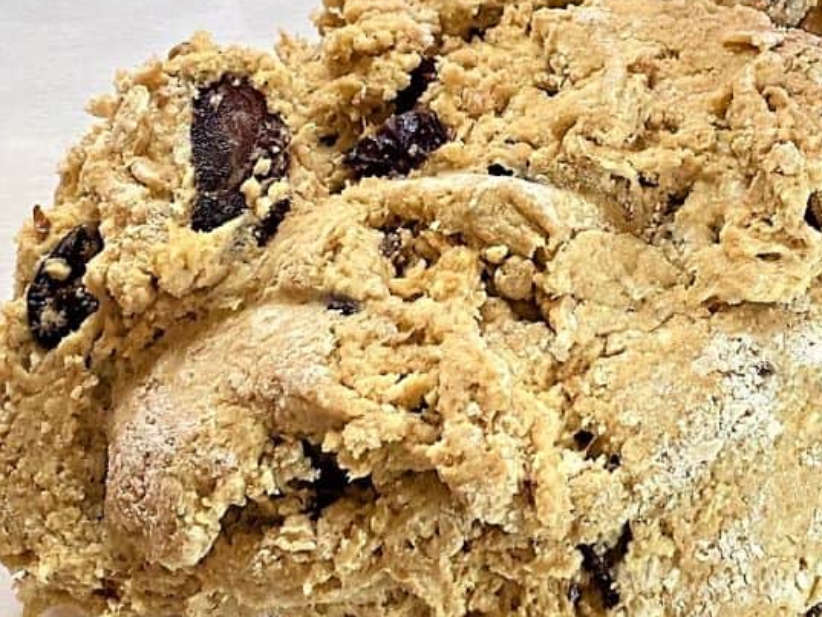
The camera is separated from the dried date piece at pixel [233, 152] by 424mm.
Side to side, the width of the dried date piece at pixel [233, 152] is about 18mm.
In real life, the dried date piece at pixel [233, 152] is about 25mm long.
